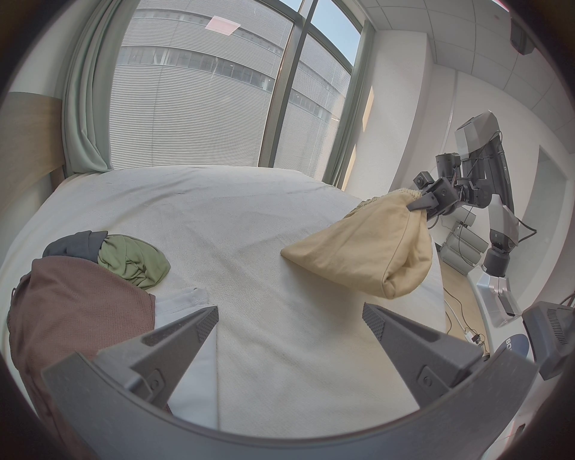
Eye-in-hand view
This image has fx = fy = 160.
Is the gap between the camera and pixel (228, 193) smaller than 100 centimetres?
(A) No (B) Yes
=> B
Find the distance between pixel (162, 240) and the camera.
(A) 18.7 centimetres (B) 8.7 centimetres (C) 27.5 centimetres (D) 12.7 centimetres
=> C
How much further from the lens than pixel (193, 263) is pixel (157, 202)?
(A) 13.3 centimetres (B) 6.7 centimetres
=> A
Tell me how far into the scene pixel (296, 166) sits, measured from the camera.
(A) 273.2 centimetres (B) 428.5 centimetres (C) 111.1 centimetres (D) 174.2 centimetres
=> D
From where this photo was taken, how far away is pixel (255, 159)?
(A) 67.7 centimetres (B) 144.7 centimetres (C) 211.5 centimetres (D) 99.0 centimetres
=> B
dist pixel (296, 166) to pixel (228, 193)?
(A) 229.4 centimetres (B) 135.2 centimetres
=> B
